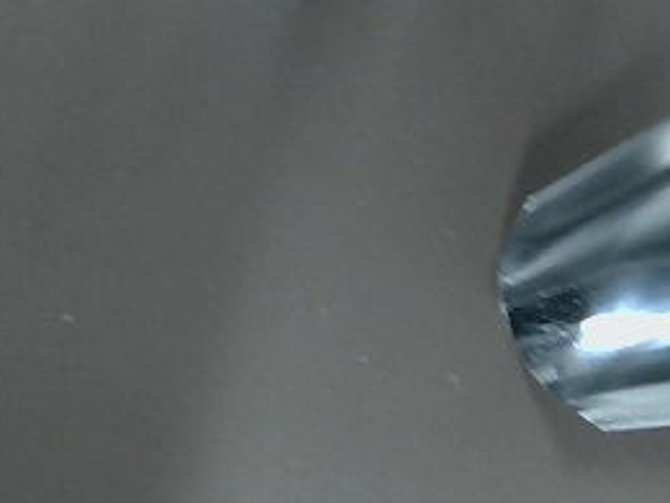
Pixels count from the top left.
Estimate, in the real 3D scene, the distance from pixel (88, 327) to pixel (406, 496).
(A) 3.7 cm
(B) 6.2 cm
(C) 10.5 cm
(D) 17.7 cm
(C) 10.5 cm
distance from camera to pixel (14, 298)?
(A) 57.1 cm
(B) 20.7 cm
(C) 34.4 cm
(C) 34.4 cm
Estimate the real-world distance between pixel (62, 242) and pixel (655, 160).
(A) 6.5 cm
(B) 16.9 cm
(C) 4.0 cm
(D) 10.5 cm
(B) 16.9 cm
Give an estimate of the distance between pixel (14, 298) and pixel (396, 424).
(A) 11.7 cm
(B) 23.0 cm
(A) 11.7 cm
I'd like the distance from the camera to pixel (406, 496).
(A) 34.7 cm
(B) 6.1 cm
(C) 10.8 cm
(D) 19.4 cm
(A) 34.7 cm
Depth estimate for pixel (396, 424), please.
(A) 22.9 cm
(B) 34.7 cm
(B) 34.7 cm
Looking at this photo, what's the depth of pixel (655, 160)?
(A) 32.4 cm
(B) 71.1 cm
(A) 32.4 cm
